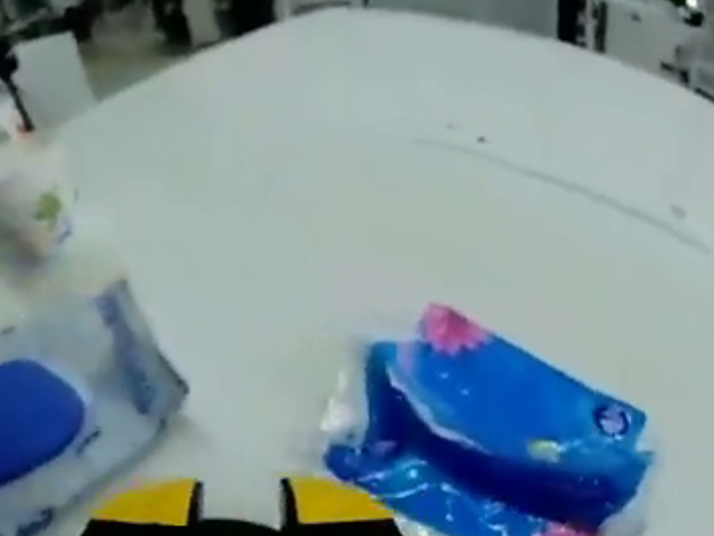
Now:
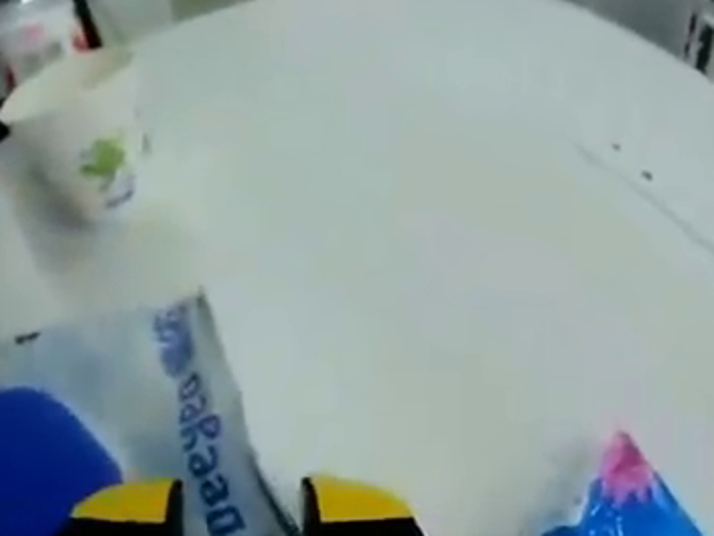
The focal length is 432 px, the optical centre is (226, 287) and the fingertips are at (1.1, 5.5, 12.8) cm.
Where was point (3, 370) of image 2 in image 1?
out of view
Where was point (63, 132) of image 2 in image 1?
[18, 188]
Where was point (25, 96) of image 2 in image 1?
out of view
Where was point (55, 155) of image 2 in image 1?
[14, 205]
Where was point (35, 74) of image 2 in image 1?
out of view
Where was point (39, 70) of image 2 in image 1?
out of view
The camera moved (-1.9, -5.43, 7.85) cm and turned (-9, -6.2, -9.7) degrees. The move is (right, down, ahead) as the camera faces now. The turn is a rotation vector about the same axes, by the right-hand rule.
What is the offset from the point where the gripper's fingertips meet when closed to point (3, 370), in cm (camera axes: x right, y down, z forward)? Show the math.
Match in image 1: out of view, so can't triangulate
Depth ≈ 16.5 cm
Right of the camera ≈ -9.6 cm
Down from the camera ≈ 3.6 cm
Offset = (right, down, depth) − fingertips = (-9.6, 3.6, 16.5) − (1.1, 5.5, 12.8) = (-10.7, -1.9, 3.7) cm
Is that point where the fingertips would close? no
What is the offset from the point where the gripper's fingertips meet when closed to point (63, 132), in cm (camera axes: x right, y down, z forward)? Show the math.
Match in image 1: (18, 188)
Lens distortion: too large to triangulate
Depth ≈ 17.2 cm
Right of the camera ≈ -7.1 cm
Down from the camera ≈ -6.8 cm
Offset = (right, down, depth) − fingertips = (-7.1, -6.8, 17.2) − (1.1, 5.5, 12.8) = (-8.2, -12.3, 4.4) cm
Is that point where the fingertips would close? no
